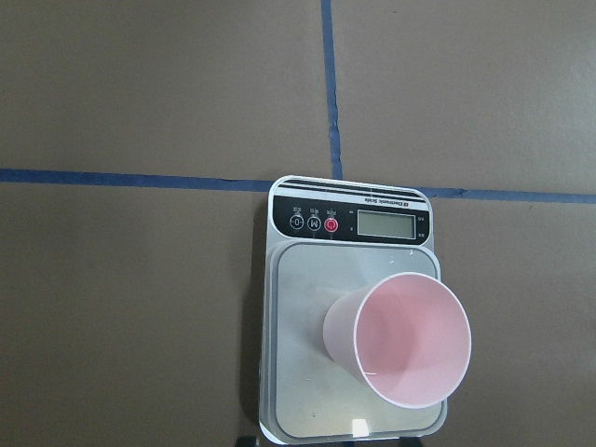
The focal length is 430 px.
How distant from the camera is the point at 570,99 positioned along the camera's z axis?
48.1 centimetres

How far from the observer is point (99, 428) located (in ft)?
1.011

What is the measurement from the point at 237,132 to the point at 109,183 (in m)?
0.112

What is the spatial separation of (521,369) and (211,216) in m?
0.321

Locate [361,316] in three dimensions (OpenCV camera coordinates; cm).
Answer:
(5.0, 7.1, 34.2)

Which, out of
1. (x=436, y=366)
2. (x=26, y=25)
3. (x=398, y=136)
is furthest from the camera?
(x=398, y=136)

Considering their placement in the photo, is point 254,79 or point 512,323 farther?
point 512,323

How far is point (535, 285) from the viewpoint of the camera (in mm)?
429

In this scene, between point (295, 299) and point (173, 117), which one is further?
point (173, 117)

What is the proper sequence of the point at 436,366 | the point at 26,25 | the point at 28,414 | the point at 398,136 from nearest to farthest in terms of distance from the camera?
the point at 436,366 → the point at 28,414 → the point at 26,25 → the point at 398,136

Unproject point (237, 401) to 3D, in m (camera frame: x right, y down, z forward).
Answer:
(-0.047, 0.136, 0.336)

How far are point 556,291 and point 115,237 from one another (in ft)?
1.365

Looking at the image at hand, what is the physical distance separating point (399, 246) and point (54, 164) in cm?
27.6

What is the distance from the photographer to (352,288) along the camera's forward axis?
1.113ft

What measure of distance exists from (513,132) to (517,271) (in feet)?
0.476

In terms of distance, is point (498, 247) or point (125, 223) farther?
point (498, 247)

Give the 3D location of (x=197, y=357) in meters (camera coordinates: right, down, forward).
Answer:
(-0.077, 0.101, 0.333)

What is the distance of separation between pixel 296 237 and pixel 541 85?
0.338 m

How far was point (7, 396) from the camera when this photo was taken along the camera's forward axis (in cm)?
29.7

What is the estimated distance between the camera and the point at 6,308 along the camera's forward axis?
1.001 ft

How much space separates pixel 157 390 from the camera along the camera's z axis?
1.056 feet

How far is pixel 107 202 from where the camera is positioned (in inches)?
13.15

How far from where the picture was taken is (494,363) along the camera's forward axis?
40.2cm
